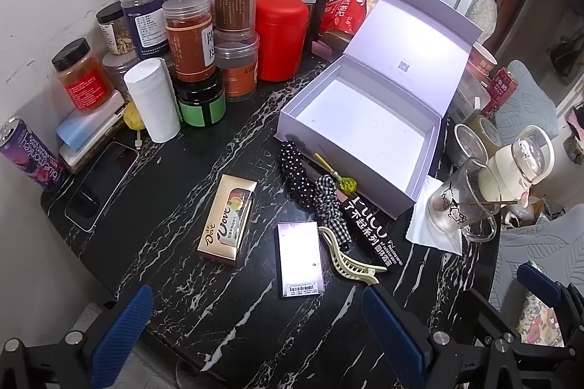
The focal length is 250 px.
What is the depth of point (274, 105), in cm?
40.6
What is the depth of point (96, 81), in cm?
27.8
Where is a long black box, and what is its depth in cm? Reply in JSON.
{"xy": [374, 234], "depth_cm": 29.6}
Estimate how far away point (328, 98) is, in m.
0.41
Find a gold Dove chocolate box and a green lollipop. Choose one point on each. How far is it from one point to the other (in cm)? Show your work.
Gold Dove chocolate box: at (228, 222), depth: about 28.4 cm
Green lollipop: at (343, 181), depth: about 32.6 cm
Offset across the image: about 15.8 cm
Depth offset = 32.6 - 28.4 = 4.2 cm
Distance = sqrt(offset across the image^2 + depth offset^2) = sqrt(15.8^2 + 4.2^2) = 16.3 cm
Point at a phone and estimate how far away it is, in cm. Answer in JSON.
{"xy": [103, 185], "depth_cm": 33.5}
